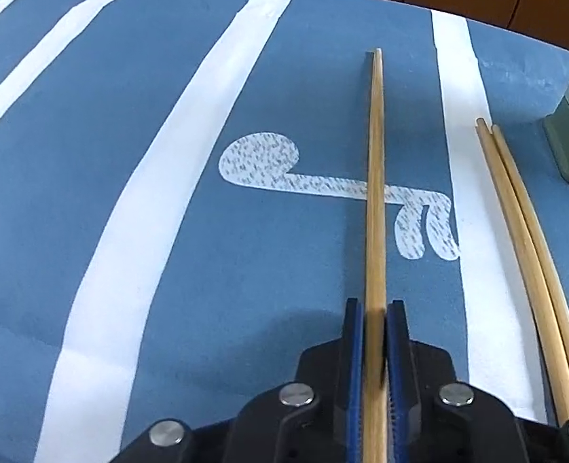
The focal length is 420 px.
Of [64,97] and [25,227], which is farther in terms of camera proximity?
[64,97]

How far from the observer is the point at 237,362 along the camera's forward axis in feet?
0.400

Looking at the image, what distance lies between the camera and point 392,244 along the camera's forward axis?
148 millimetres

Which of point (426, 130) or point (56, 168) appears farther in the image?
point (426, 130)

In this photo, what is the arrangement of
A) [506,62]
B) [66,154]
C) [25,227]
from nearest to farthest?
[25,227]
[66,154]
[506,62]

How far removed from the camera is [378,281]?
0.438ft

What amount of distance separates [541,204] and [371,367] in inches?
4.55

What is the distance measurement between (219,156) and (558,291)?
145mm

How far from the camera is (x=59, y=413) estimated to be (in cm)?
10.8

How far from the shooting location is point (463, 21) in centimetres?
26.9

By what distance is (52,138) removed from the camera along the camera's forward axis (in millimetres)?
176

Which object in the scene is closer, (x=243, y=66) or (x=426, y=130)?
(x=426, y=130)

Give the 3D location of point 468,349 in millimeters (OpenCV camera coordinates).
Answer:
(59, 40, 124)

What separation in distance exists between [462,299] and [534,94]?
0.549ft

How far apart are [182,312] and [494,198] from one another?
0.134 metres

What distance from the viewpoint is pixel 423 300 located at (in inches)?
5.30

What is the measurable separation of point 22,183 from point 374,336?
15.9 centimetres

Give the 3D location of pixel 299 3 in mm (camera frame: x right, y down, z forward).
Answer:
(4, -157, 261)

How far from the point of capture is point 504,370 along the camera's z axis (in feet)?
0.389

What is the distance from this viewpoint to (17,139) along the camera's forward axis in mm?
175

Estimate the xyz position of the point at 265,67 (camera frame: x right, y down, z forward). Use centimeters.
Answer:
(-1.3, -8.7, 21.2)

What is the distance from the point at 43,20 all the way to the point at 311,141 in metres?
0.243

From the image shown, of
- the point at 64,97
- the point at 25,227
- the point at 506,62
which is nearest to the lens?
the point at 25,227
